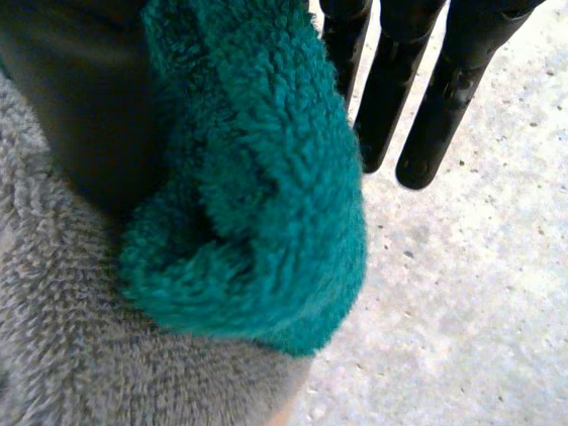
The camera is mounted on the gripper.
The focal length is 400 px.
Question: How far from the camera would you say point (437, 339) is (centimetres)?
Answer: Around 53.5 cm

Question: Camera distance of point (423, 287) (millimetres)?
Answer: Around 539 mm

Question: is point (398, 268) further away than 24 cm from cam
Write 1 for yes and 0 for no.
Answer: 1

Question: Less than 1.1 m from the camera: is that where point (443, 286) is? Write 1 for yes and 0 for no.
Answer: 1

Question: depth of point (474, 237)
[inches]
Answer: Around 21.1 in

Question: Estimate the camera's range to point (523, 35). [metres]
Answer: Around 0.539 m

